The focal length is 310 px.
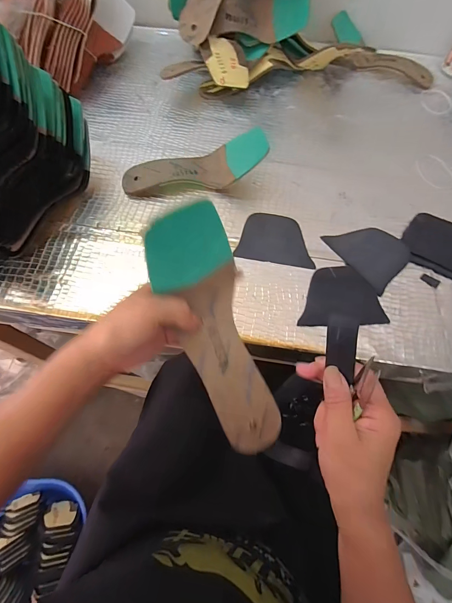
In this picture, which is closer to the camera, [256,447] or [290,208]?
[256,447]

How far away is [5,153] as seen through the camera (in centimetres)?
38.5

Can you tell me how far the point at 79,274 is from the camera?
43.1 cm

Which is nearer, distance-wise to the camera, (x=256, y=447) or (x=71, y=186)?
(x=256, y=447)

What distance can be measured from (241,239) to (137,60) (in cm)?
49.5

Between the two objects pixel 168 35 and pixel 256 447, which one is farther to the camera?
pixel 168 35

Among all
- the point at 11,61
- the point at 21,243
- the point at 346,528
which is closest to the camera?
the point at 346,528

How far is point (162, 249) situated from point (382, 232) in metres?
0.37

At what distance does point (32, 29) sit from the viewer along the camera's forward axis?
0.52m

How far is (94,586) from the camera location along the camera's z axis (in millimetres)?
248

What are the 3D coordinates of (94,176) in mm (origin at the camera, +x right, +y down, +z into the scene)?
(-219, -208, 506)

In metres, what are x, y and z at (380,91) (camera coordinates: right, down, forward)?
(0.309, -0.418, 0.611)

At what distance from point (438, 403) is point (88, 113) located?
3.322 feet

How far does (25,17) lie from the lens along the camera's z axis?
0.51 meters

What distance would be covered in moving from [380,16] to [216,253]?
30.03 inches

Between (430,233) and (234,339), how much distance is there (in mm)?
369

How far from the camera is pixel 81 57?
0.56 metres

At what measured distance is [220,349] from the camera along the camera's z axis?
295 millimetres

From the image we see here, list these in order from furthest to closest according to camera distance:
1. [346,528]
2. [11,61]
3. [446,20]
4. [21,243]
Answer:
1. [446,20]
2. [21,243]
3. [11,61]
4. [346,528]

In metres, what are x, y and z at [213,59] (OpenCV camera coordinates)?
(-0.022, -0.435, 0.548)

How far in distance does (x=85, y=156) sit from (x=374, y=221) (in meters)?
0.46

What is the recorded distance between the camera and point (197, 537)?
371 mm

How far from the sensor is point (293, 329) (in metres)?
0.40
